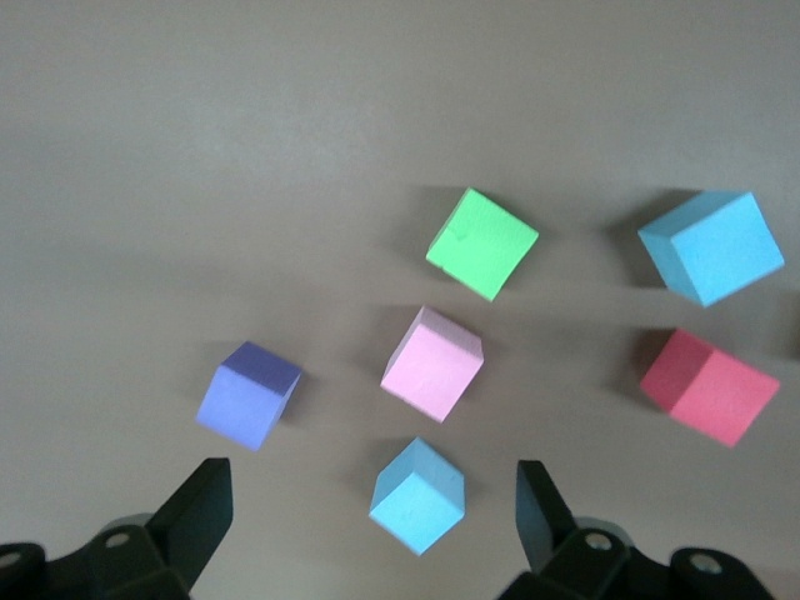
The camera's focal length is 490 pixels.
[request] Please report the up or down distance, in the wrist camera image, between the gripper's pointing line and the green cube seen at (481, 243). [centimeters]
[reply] Shift 9.0 centimetres up to line up.
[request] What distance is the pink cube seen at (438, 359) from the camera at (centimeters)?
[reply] About 38.2 centimetres from the camera.
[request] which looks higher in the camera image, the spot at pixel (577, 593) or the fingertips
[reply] The fingertips are higher in the camera image.
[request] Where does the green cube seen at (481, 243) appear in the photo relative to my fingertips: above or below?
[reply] In the photo, the green cube seen at (481, 243) is above the fingertips.
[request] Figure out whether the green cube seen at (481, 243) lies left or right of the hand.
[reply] From what I can see, right.
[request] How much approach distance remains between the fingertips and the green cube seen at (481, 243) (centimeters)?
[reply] It's 19.9 centimetres.
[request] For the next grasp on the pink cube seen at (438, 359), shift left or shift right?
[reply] It's right for the pink cube seen at (438, 359).
